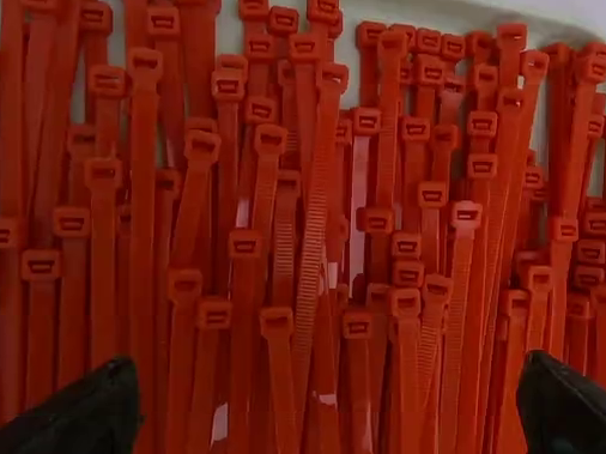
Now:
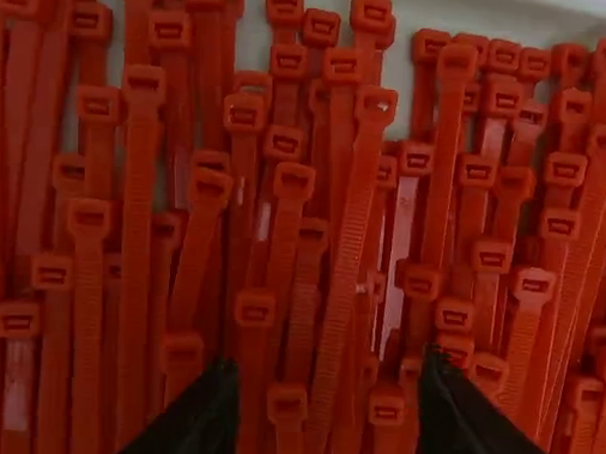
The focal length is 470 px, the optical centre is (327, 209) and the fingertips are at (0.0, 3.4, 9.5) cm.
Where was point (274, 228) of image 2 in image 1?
[257, 177]
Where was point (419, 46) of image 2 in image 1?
[362, 34]
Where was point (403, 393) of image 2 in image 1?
[370, 310]
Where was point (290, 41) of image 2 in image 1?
[259, 31]
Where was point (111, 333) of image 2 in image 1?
[123, 272]
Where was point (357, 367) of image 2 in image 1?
[331, 289]
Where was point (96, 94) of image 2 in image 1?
[106, 71]
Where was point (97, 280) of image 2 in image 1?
[111, 226]
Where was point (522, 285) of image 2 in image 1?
[457, 216]
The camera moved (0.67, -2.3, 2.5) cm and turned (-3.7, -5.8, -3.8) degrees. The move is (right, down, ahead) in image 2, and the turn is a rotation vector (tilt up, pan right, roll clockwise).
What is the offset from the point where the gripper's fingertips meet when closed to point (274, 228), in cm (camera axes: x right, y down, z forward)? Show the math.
Match in image 1: (257, 177)
Lens distortion: small
With the camera's turn undone = (257, 177) rotated by (3.7, 5.8, 3.8) degrees = (308, 144)
Shift in y = 144 − 228 = -84 px
Pixels from centre = 144 − 209 = -65 px
Depth = (focal length × move down − pixels from centre × move ahead) ÷ shift = (470 × (-2.3) − (-65) × 2.5) ÷ (-84) = (-1081 − (-162.5)) ÷ (-84) = -918.5 ÷ (-84) = 10.9 cm
Right of the camera = (x − centre x) × depth ÷ focal length = (274 − 327) × 10.9 ÷ 470 = -1.2 cm
Down from the camera = (y − centre y) × depth ÷ focal length = (228 − 209) × 10.9 ÷ 470 = 0.4 cm
Offset = (right, down, depth) − fingertips = (-1.2, 0.4, 10.9) − (0.0, 3.4, 9.5) = (-1.2, -3.0, 1.4) cm
Between the fingers? no
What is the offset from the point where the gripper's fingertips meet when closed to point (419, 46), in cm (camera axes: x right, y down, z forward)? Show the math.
Match in image 1: (362, 34)
Lens distortion: small
With the camera's turn undone = (362, 34) rotated by (3.7, 5.8, 3.8) degrees = (425, 0)
Shift in y = 0 − 46 = -46 px
Pixels from centre = 0 − 209 = -209 px
Depth = (focal length × move down − pixels from centre × move ahead) ÷ shift = (470 × (-2.3) − (-209) × 2.5) ÷ (-46) = (-1081 − (-522.5)) ÷ (-46) = -558.5 ÷ (-46) = 12.1 cm
Right of the camera = (x − centre x) × depth ÷ focal length = (419 − 327) × 12.1 ÷ 470 = 2.4 cm
Down from the camera = (y − centre y) × depth ÷ focal length = (46 − 209) × 12.1 ÷ 470 = -4.2 cm
Offset = (right, down, depth) − fingertips = (2.4, -4.2, 12.1) − (0.0, 3.4, 9.5) = (2.4, -7.6, 2.6) cm
Between the fingers? no
